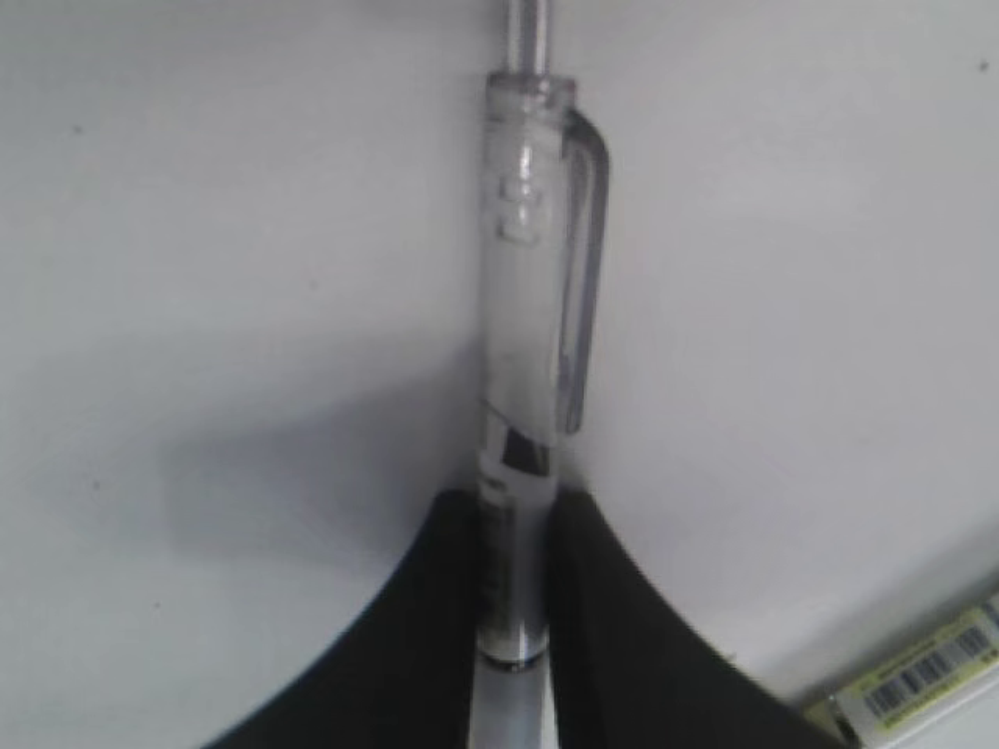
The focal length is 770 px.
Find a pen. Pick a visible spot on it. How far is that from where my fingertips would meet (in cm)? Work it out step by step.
Where the fingertips would meet: at (514, 550), depth: about 12.0 cm
Pen: at (547, 164), depth: about 9.2 cm
Ahead = object depth - fingertip depth = 9.2 - 12.0 = -2.8 cm
Right of the fingertips: about 0.3 cm
Down from the fingertips: about -5.4 cm
Total distance = sqrt(ahead^2 + right^2 + down^2) = sqrt((-2.8)^2 + 0.3^2 + (-5.4)^2) = 6.1 cm
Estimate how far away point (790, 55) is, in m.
0.091
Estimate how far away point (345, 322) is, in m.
0.101
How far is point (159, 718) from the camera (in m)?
0.125
